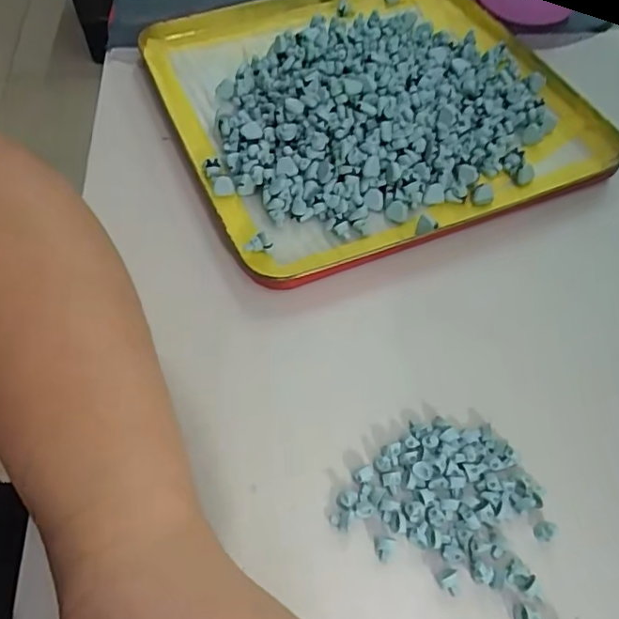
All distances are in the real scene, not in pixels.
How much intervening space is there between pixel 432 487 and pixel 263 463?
7.1 cm

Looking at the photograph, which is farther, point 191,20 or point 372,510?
point 191,20

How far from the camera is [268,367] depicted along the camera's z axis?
0.882ft

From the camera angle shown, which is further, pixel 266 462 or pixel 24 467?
pixel 266 462

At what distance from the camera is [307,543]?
224 millimetres

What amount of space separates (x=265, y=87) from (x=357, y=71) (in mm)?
62

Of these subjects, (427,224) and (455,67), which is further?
(455,67)

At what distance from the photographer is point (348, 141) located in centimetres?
32.2

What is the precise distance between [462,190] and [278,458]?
180mm

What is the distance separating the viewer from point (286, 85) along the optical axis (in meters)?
0.36

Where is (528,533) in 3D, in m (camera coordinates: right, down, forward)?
(0.087, 0.089, 0.228)

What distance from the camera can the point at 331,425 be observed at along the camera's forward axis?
9.93 inches

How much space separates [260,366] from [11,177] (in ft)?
0.43

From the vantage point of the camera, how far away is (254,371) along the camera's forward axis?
26.8cm

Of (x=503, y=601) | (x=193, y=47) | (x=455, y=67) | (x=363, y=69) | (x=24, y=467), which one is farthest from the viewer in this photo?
(x=193, y=47)

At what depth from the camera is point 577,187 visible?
0.34 metres

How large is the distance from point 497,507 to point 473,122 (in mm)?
229

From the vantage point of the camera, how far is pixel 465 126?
34.6 centimetres

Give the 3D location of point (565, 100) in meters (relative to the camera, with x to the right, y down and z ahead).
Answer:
(0.162, -0.131, 0.367)

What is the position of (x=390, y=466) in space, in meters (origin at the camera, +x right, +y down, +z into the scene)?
(0.034, 0.065, 0.239)

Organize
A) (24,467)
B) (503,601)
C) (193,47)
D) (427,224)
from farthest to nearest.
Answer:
(193,47) > (427,224) > (503,601) > (24,467)

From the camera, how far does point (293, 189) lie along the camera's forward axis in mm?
312

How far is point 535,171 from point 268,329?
18.9 centimetres
